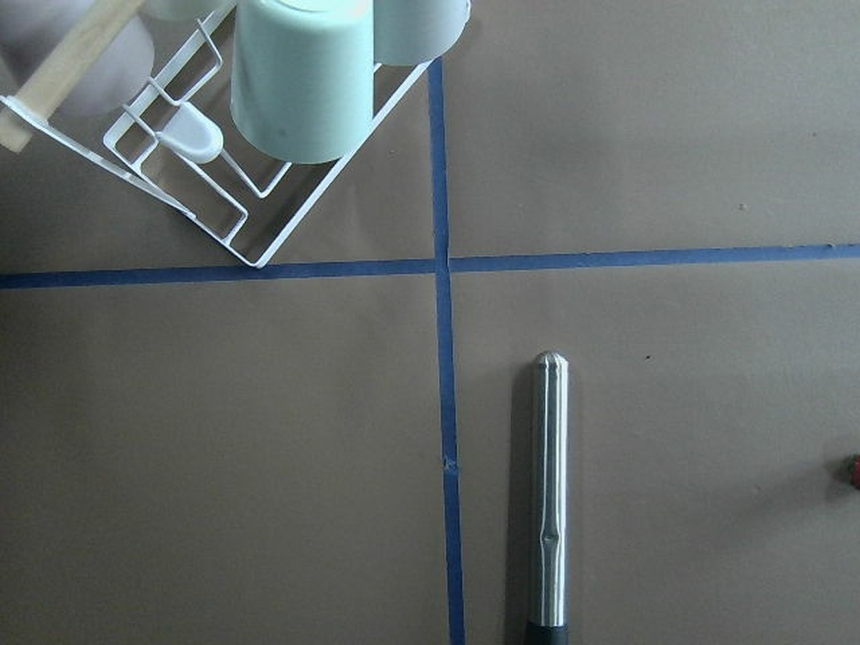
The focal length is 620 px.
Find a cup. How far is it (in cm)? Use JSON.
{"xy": [303, 53], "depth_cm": 27.3}
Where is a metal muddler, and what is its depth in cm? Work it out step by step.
Position in the image: (547, 614)
Edges: (532, 498), (565, 498)
Size in pixels = 565 - 532 = 33 px
True size: about 2.1 cm
Depth = focal length * true size / size in pixels = 620 * 2.1 / 33 = 39.5 cm
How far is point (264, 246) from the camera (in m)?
0.416
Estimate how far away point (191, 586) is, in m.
0.409
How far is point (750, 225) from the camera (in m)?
0.424
